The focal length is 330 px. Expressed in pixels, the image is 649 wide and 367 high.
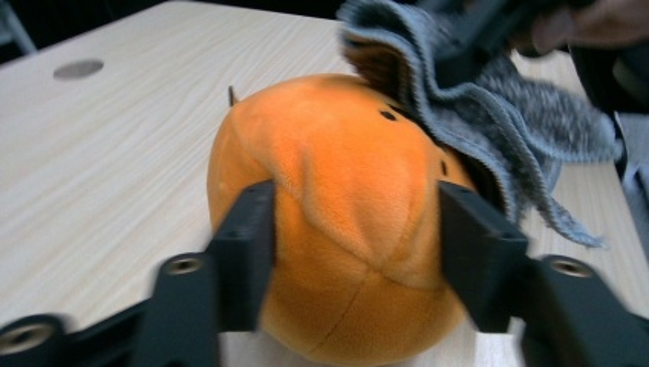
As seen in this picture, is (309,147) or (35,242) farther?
(35,242)

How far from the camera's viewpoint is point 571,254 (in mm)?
192

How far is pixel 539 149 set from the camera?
0.129 metres

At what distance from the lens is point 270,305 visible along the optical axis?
94 millimetres

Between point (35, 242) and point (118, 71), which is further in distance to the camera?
point (118, 71)

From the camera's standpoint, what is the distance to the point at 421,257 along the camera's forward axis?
88 millimetres

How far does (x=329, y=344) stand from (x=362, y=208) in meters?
0.040

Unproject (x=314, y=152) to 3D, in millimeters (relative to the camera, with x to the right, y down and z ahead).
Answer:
(-3, -9, 92)

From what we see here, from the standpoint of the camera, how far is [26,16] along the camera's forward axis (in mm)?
1562

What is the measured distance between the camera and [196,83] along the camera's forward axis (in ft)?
1.113

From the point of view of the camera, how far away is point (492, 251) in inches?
2.79

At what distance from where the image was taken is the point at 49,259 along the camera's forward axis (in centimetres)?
19.1

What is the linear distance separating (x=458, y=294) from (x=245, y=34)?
1.430 feet

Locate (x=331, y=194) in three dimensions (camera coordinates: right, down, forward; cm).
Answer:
(0.2, 0.3, 8.8)

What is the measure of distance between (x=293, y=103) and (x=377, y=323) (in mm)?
71

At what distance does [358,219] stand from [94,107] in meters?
0.318

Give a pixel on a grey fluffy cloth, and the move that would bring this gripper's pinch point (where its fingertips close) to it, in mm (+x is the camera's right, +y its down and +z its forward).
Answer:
[496, 115], offset (55, -33, 11)

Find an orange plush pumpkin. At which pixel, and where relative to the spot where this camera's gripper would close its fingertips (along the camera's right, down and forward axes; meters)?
(345, 153), offset (-0.003, -0.017, -0.005)

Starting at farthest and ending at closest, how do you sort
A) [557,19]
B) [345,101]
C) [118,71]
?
[118,71], [557,19], [345,101]
